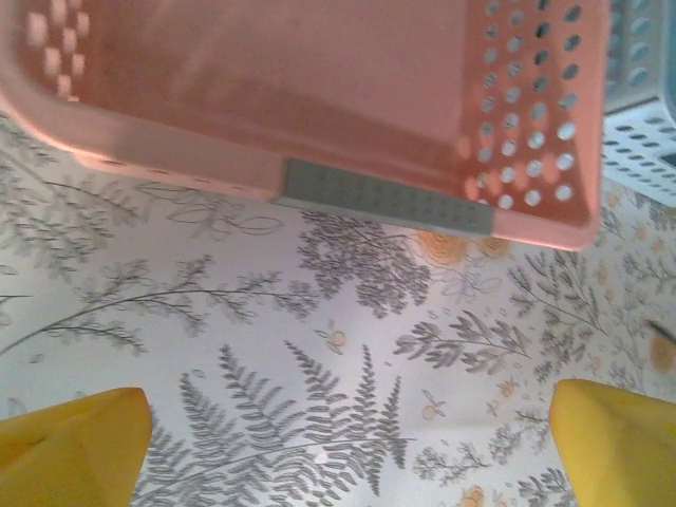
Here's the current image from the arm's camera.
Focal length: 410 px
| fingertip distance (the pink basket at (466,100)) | 0.212 meters |
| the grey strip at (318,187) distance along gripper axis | 0.041 meters |
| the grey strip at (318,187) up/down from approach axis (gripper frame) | 0.039 meters up |
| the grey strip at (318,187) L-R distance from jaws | 0.008 meters left |
